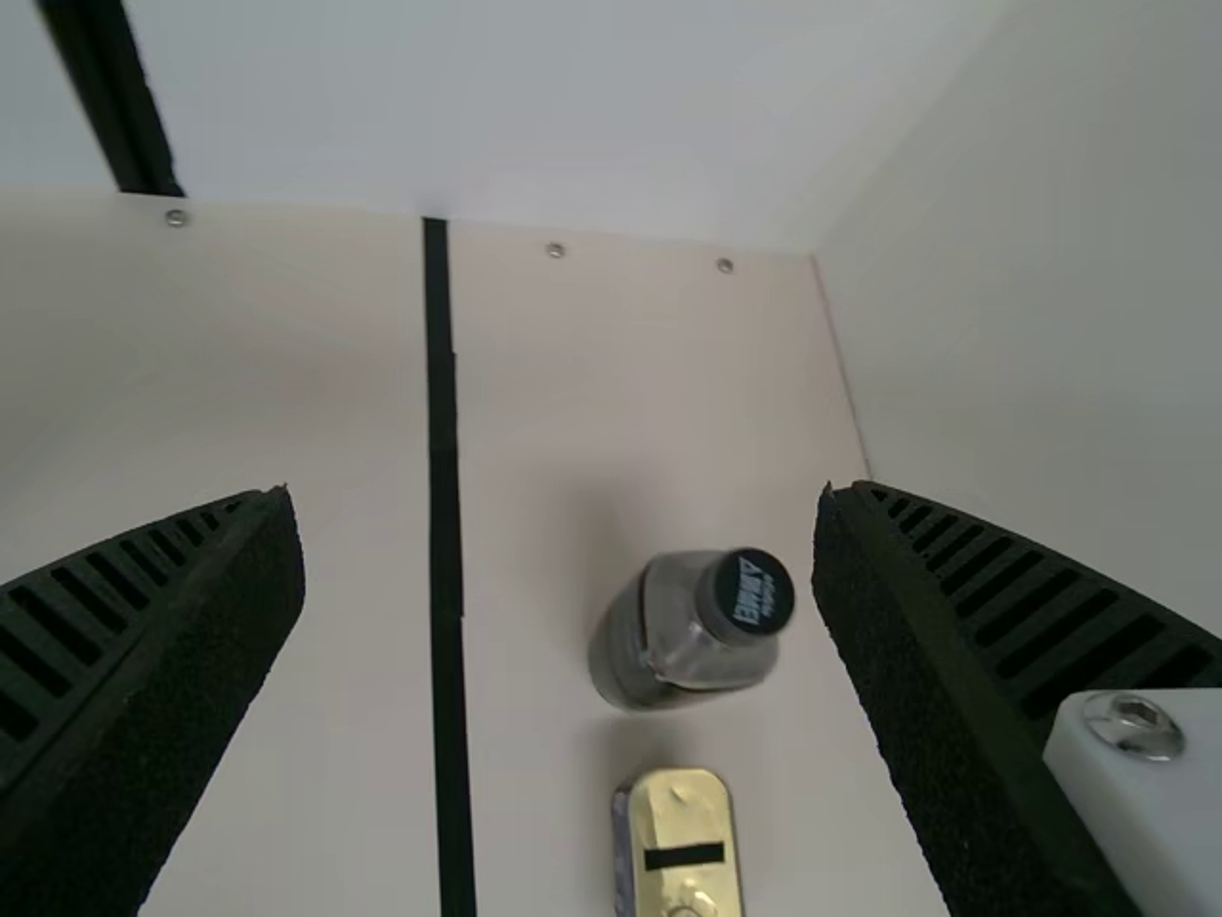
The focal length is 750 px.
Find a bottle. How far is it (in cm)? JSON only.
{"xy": [684, 640], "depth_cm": 33.1}
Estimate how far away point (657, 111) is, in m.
0.49
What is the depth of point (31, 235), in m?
0.46
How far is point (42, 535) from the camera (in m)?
0.40
